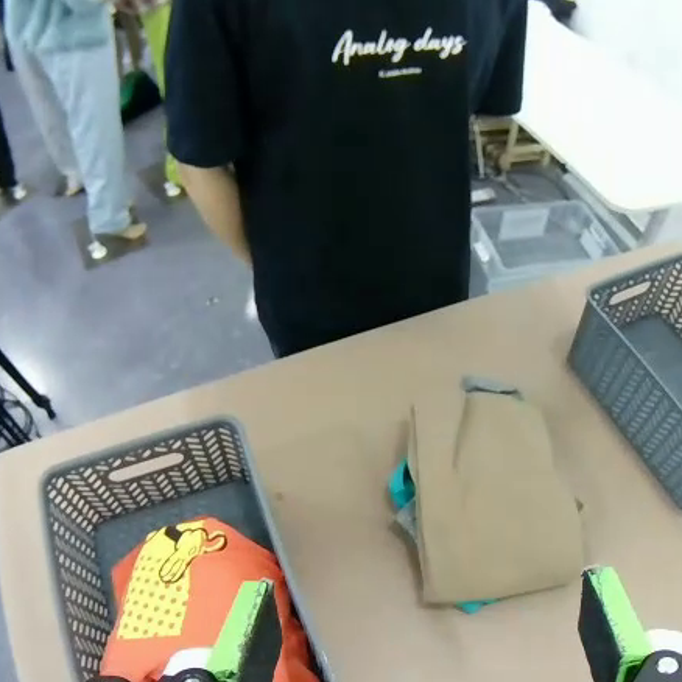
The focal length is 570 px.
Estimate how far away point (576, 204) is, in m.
2.211
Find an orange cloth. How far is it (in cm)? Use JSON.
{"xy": [176, 584], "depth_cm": 43.5}
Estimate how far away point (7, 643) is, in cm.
114.8
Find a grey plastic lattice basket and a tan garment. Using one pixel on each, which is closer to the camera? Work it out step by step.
Grey plastic lattice basket: at (681, 369), depth ≈ 75.9 cm
Tan garment: at (497, 517), depth ≈ 54.7 cm
Comparison: 54.7 < 75.9
Answer: tan garment
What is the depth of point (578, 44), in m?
1.537
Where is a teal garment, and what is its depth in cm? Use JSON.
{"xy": [41, 24], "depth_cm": 121.7}
